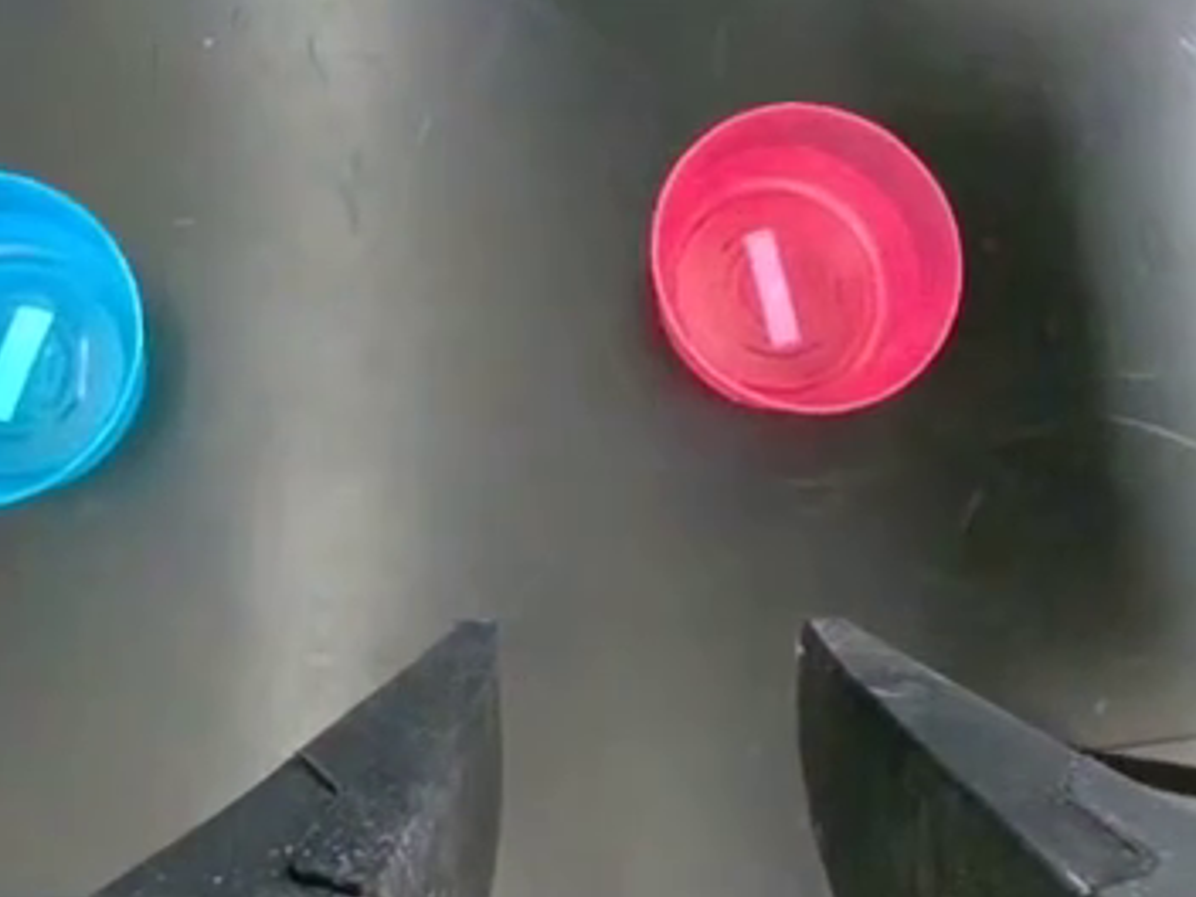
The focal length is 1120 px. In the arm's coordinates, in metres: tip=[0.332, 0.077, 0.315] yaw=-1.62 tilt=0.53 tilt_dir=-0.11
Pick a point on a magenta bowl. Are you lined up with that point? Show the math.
Magenta bowl: pixel (803, 259)
Where the gripper would land: (570, 690)
Error right in the image ≈ 0.095 m
Error up in the image ≈ 0.172 m
Image right, in the arm's axes = (cos(yaw), sin(yaw)) = (cos(-1.62), sin(-1.62)) = (-0.049, -0.999)
Image up, in the arm's axes = (-sin(yaw), cos(yaw)) = (0.999, -0.049)
Move = error right × image right + error up × image up = 0.095 × (-0.049, -0.999) + 0.172 × (0.999, -0.049) = (0.167, -0.103) m
Goal = tip + move = (0.332, 0.077) + (0.167, -0.103) = (0.499, -0.026) m
Distance to move = √(0.167² + (-0.103)²) = 0.196 m
Lined up (within 0.02 m)? 0.196 ≥ 0.02, so no
